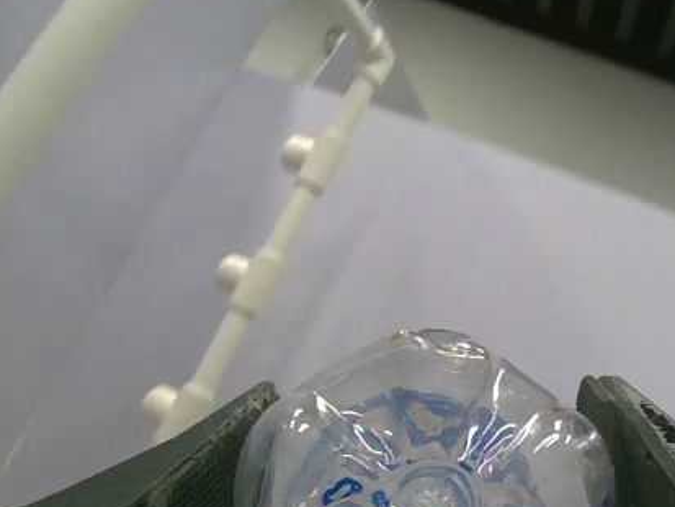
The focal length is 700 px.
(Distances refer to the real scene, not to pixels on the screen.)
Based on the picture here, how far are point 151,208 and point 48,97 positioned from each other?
74.9cm

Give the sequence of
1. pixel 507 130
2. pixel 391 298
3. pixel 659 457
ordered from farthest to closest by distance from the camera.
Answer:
pixel 507 130 → pixel 391 298 → pixel 659 457

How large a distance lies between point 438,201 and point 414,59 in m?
1.987

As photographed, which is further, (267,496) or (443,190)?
(443,190)

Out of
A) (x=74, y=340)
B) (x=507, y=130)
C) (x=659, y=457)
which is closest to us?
(x=659, y=457)

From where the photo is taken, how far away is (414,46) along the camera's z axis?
9.262 ft

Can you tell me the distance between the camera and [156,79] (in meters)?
0.995

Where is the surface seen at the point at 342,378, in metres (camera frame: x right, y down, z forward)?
(0.001, 0.020, 0.112)

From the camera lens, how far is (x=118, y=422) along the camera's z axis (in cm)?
100.1

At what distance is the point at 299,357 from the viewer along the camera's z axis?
0.947 meters

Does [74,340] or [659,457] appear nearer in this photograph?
[659,457]

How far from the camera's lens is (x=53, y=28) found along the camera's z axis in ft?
1.140

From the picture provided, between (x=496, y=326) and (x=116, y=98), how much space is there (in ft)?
1.824

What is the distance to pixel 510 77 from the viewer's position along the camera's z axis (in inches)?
105.56

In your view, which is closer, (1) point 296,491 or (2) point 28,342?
(1) point 296,491

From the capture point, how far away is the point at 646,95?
8.281 ft

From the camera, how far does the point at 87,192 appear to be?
38.19 inches

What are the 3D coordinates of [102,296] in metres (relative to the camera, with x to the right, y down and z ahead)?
(-0.321, 0.062, 1.064)

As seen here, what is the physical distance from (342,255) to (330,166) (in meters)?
0.227

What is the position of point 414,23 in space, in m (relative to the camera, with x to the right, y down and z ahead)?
(0.315, -0.927, 2.856)

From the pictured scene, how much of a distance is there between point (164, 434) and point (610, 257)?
1.833 ft

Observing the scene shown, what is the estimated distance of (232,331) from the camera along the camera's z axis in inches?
28.55

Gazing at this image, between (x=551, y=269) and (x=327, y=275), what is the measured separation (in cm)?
30.0
